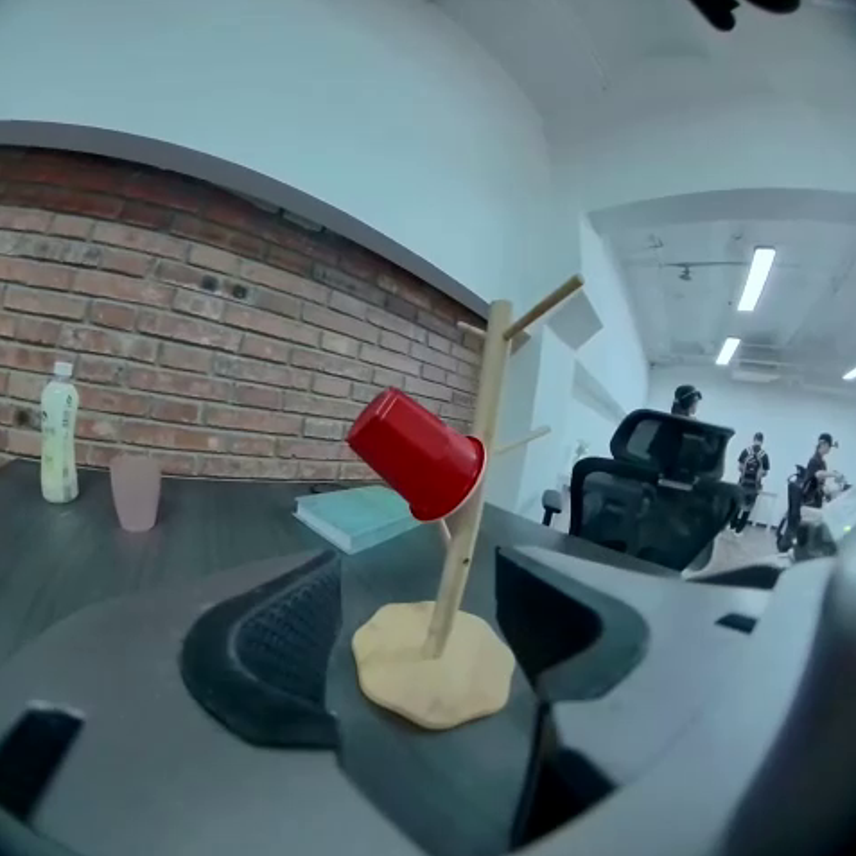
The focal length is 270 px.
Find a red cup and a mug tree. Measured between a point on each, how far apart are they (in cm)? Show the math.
Red cup: at (417, 451), depth: about 16.3 cm
Mug tree: at (467, 494), depth: about 16.8 cm
Offset in the image plane: about 4.4 cm
Depth offset = 16.8 - 16.3 = 0.5 cm
Total distance = sqrt(offset in the image plane^2 + depth offset^2) = sqrt(4.4^2 + 0.5^2) = 4.4 cm
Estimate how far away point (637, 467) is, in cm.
57.8
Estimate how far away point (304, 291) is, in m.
0.641
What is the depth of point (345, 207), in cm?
53.9
